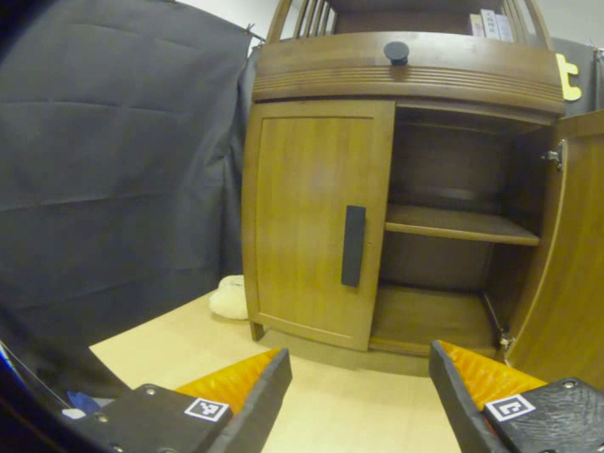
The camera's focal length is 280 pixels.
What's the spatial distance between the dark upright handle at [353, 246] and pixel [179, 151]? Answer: The dark upright handle at [353, 246] and pixel [179, 151] are 43.3in apart.
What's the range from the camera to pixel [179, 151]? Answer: In this image, the depth of pixel [179, 151] is roughly 46.1in.
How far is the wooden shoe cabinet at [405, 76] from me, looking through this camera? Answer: The z-distance from the camera to the wooden shoe cabinet at [405, 76] is 13.9in.
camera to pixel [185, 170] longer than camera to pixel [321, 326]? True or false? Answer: true
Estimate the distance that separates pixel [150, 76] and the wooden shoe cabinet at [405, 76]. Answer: The direct distance between pixel [150, 76] and the wooden shoe cabinet at [405, 76] works out to 46.3in.
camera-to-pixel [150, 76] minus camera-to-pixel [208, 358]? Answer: How much farther pixel [150, 76] is than pixel [208, 358] from the camera: 15.4in.
